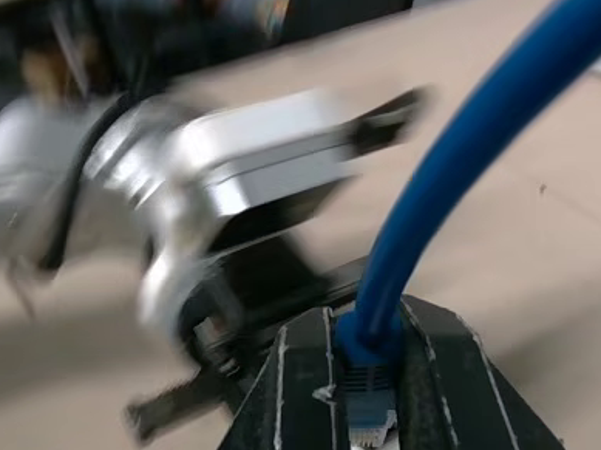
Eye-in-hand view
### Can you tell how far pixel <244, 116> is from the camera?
Close to 17.4 cm.

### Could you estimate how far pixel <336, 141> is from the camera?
Approximately 17.5 cm.

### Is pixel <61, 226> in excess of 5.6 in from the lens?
yes

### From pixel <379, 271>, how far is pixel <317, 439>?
They're about 2.1 cm apart.

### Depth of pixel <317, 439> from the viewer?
Its depth is about 6.3 cm.

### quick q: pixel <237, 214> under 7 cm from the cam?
no

